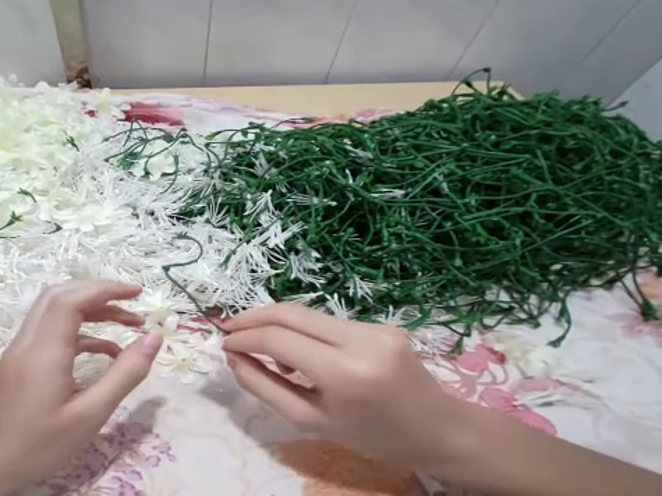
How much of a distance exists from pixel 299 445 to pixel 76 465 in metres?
0.125

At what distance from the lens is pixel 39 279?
22.2cm

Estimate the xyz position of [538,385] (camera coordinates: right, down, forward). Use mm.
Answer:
(120, 114, 318)

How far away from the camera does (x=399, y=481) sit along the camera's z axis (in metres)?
0.236

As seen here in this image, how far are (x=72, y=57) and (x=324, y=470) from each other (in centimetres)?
63.2

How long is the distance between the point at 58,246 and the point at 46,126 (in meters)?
0.167

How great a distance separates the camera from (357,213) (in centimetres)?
33.6

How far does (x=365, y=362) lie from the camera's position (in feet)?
0.575

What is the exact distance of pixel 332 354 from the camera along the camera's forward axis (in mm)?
179

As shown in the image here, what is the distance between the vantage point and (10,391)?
14.0cm

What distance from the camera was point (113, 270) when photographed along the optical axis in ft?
0.856

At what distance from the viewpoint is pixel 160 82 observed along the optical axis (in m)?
0.549

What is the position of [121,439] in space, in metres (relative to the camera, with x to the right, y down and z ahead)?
(-0.106, 0.137, 0.201)

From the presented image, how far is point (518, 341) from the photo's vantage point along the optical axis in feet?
1.119

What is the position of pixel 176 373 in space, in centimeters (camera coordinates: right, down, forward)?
(-8.6, 9.7, 24.3)

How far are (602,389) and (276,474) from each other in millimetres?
215
